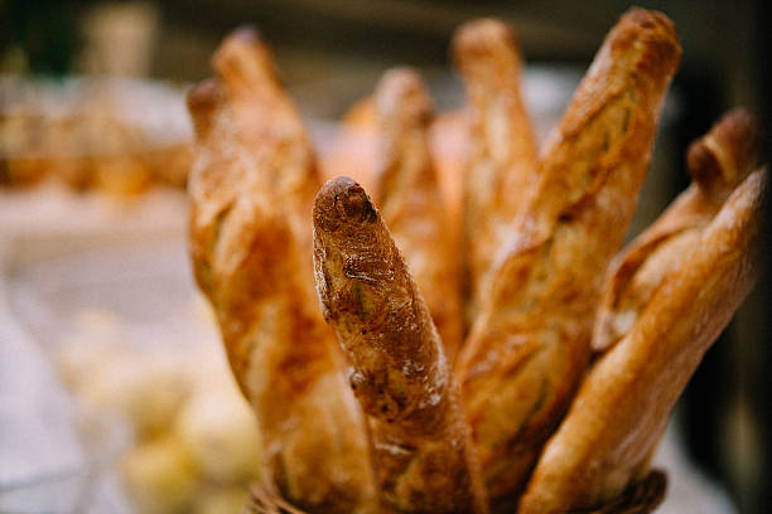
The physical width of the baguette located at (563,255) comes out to 6.0 centimeters.
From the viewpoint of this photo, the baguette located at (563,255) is 56.5 centimeters away.
